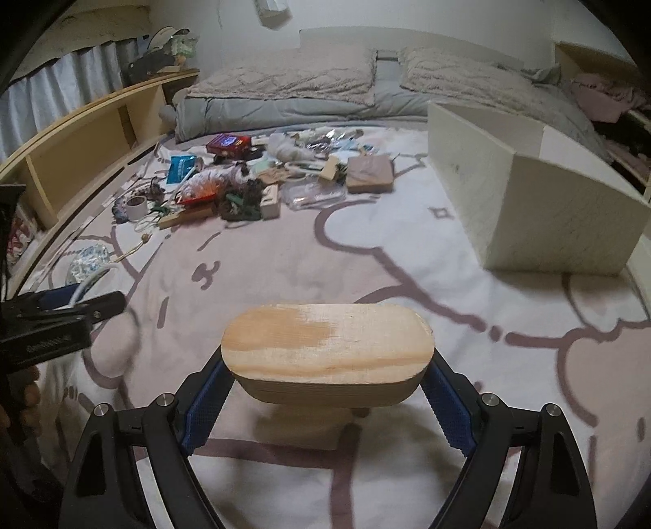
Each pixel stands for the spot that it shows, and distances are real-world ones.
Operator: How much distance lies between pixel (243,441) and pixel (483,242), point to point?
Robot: I'd say 23.4 centimeters.
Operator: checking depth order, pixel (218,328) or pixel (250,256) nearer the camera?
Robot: Pixel (218,328) is nearer the lens.
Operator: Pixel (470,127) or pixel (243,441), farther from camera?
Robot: I'd go with pixel (470,127).
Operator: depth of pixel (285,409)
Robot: It's about 13.0 centimeters away.
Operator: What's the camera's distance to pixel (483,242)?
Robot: 18.8 centimeters or so.
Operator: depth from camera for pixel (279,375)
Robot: It's 8.2 centimeters away.
